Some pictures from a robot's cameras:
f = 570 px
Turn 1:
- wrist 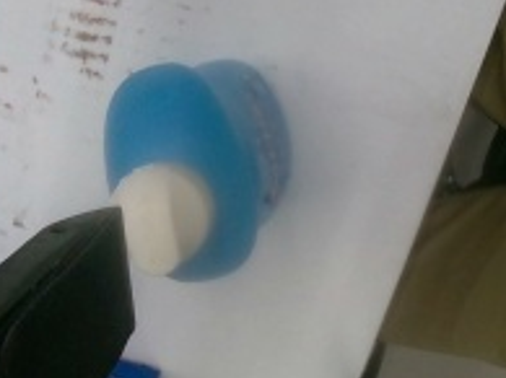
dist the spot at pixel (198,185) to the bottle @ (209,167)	13 mm
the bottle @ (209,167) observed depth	198 mm
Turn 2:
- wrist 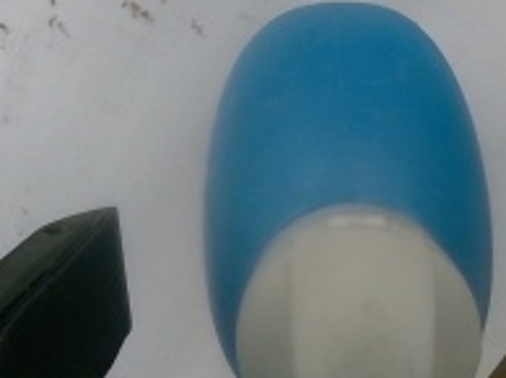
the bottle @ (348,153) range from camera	86 mm
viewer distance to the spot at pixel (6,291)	74 mm
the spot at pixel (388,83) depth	94 mm
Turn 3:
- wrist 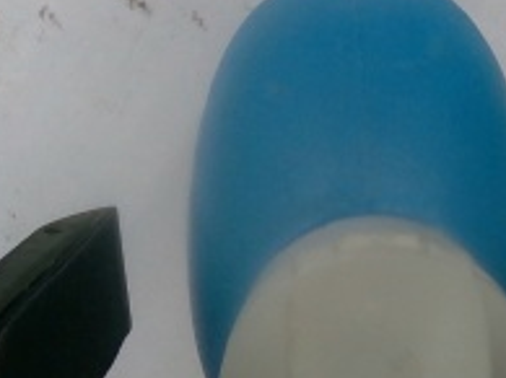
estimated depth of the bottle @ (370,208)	55 mm
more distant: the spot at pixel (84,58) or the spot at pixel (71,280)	the spot at pixel (84,58)
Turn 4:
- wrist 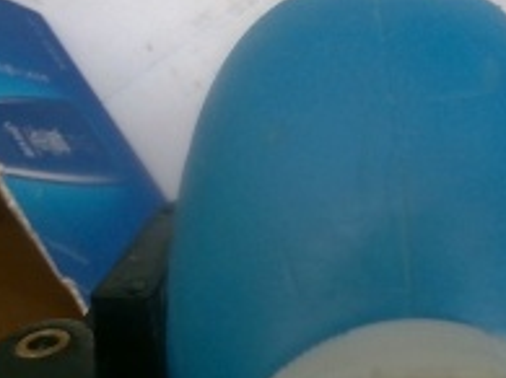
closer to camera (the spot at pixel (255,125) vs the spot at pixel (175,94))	the spot at pixel (255,125)
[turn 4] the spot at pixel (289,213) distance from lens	72 mm
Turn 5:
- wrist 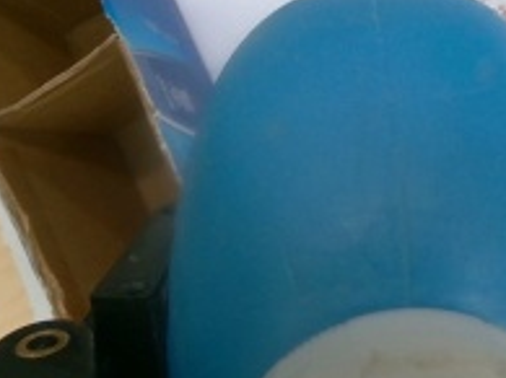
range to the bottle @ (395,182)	70 mm
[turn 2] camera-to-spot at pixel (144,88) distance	260 mm
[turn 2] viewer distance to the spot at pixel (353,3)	243 mm
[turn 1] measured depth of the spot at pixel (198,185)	187 mm
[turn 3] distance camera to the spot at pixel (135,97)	243 mm
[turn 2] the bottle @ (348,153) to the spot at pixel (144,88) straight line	189 mm
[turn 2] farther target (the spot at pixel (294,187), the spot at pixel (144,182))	the spot at pixel (144,182)
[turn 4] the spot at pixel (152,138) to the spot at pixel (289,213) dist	367 mm
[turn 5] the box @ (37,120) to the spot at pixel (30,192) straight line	45 mm
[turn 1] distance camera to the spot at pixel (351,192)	366 mm
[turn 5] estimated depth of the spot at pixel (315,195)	72 mm
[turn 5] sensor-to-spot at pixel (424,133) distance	73 mm
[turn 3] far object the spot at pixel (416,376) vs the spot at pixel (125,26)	the spot at pixel (125,26)
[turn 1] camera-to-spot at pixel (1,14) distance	372 mm
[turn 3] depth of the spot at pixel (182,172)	246 mm
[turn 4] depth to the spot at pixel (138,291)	78 mm
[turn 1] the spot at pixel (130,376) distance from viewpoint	396 mm
